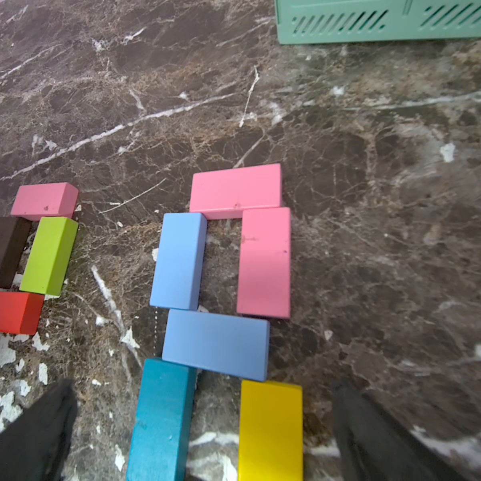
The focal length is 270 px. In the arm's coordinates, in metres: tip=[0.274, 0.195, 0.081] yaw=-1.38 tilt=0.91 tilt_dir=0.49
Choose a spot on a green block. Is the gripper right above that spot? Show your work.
Green block: at (56, 231)
Spot straight below the gripper: (239, 383)
Error right in the picture ~ -0.148 m
Error up in the picture ~ 0.102 m
Picture right, in the arm's axes = (cos(yaw), sin(yaw)) = (cos(-1.38), sin(-1.38)) = (0.190, -0.982)
Picture up, in the arm's axes = (-sin(yaw), cos(yaw)) = (0.982, 0.190)
Move = error right * picture right + error up * picture up = -0.148 * (0.190, -0.982) + 0.102 * (0.982, 0.190) = (0.072, 0.165) m
Goal = tip + move = (0.274, 0.195) + (0.072, 0.165) = (0.346, 0.360) m
Length of the move = sqrt(0.072**2 + 0.165**2) = 0.180 m
Lined up (within 0.02 m)? 0.180 >= 0.02, so no
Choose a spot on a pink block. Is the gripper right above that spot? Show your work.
Pink block: at (230, 191)
Spot straight below the gripper: (239, 383)
Error right in the picture ~ 0.000 m
Error up in the picture ~ 0.107 m
Picture right, in the arm's axes = (cos(yaw), sin(yaw)) = (cos(-1.38), sin(-1.38)) = (0.190, -0.982)
Picture up, in the arm's axes = (-sin(yaw), cos(yaw)) = (0.982, 0.190)
Move = error right * picture right + error up * picture up = 0.000 * (0.190, -0.982) + 0.107 * (0.982, 0.190) = (0.105, 0.020) m
Goal = tip + move = (0.274, 0.195) + (0.105, 0.020) = (0.379, 0.215) m
Length of the move = sqrt(0.105**2 + 0.020**2) = 0.107 m
Lined up (within 0.02 m)? 0.107 >= 0.02, so no
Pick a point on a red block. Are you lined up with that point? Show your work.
Red block: at (3, 311)
Spot straight below the gripper: (239, 383)
Error right in the picture ~ -0.190 m
Error up in the picture ~ 0.043 m
Picture right, in the arm's axes = (cos(yaw), sin(yaw)) = (cos(-1.38), sin(-1.38)) = (0.190, -0.982)
Picture up, in the arm's axes = (-sin(yaw), cos(yaw)) = (0.982, 0.190)
Move = error right * picture right + error up * picture up = -0.190 * (0.190, -0.982) + 0.043 * (0.982, 0.190) = (0.006, 0.195) m
Goal = tip + move = (0.274, 0.195) + (0.006, 0.195) = (0.280, 0.390) m
Length of the move = sqrt(0.006**2 + 0.195**2) = 0.195 m
Lined up (within 0.02 m)? 0.195 >= 0.02, so no
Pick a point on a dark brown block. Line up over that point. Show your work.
Dark brown block: at (11, 229)
Spot straight below the gripper: (239, 383)
Error right in the picture ~ -0.205 m
Error up in the picture ~ 0.111 m
Picture right, in the arm's axes = (cos(yaw), sin(yaw)) = (cos(-1.38), sin(-1.38)) = (0.190, -0.982)
Picture up, in the arm's axes = (-sin(yaw), cos(yaw)) = (0.982, 0.190)
Move = error right * picture right + error up * picture up = -0.205 * (0.190, -0.982) + 0.111 * (0.982, 0.190) = (0.070, 0.222) m
Goal = tip + move = (0.274, 0.195) + (0.070, 0.222) = (0.344, 0.417) m
Length of the move = sqrt(0.070**2 + 0.222**2) = 0.233 m
Lined up before the move (within 0.02 m)? 0.233 >= 0.02, so no
